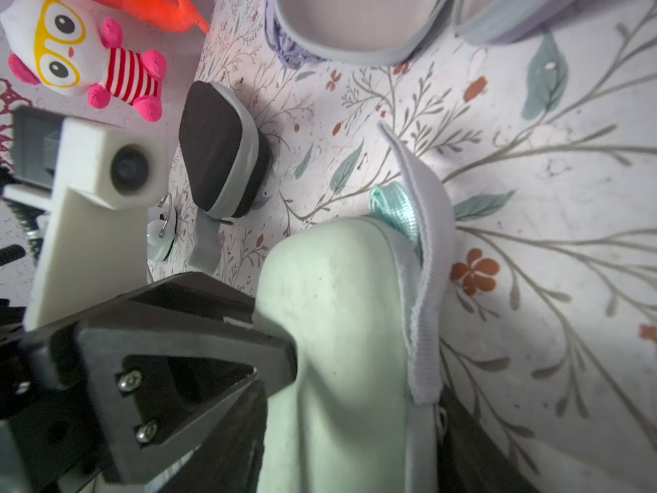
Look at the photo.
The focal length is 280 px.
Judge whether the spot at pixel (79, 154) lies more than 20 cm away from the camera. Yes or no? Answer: No
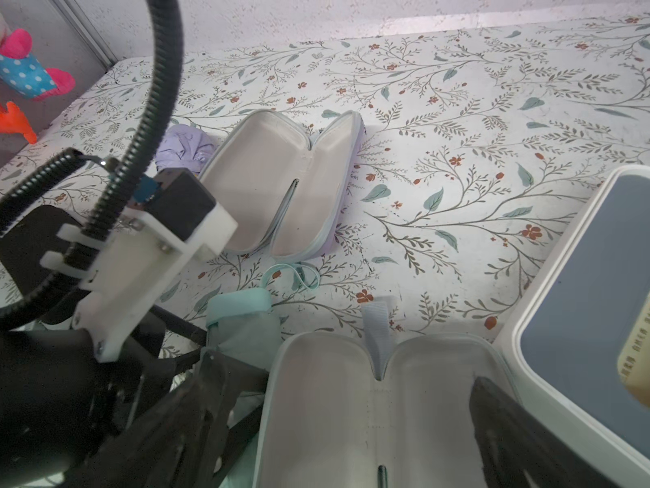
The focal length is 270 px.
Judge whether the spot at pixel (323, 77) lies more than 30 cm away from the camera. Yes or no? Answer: Yes
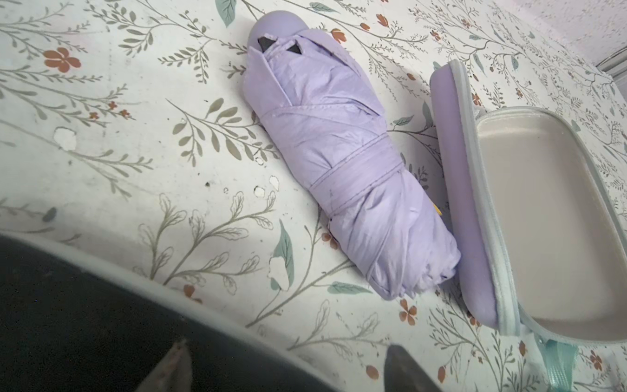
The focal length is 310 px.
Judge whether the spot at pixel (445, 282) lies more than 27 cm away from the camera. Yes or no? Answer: No
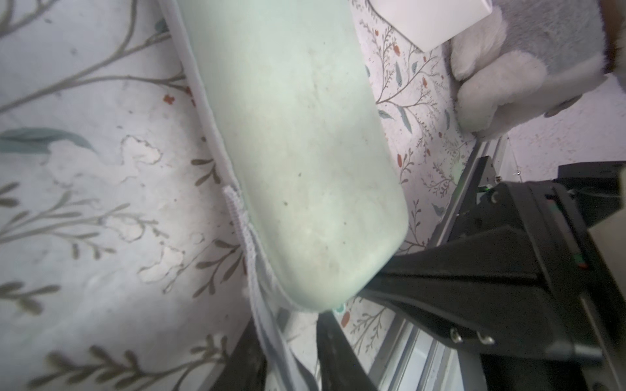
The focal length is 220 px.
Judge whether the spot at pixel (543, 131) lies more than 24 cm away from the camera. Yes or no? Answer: Yes
